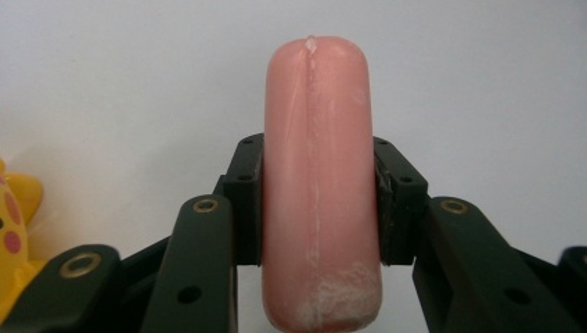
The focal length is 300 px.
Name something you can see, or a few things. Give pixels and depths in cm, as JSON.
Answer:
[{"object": "pink sausage-shaped toy", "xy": [319, 181], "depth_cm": 7.8}]

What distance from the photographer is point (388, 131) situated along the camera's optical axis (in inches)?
7.50

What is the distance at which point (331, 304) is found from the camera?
0.072 metres

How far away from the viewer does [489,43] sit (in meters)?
0.212

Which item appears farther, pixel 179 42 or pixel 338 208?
pixel 179 42

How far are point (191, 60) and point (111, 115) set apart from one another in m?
0.065

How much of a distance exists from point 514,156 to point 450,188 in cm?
4.8

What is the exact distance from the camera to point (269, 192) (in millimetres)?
84

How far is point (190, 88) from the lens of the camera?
20.3cm

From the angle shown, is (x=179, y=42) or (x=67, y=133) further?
(x=179, y=42)

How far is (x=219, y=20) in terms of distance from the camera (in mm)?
222

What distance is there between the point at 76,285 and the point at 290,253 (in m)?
0.044

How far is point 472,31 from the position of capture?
21.6 centimetres

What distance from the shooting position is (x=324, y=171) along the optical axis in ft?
0.258

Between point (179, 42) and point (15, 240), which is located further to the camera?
point (179, 42)

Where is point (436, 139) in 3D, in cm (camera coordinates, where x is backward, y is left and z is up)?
(-18.9, -9.0, 1.7)

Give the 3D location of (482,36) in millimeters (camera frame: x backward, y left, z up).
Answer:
(-214, -136, 93)

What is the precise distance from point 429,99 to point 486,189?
6.6cm
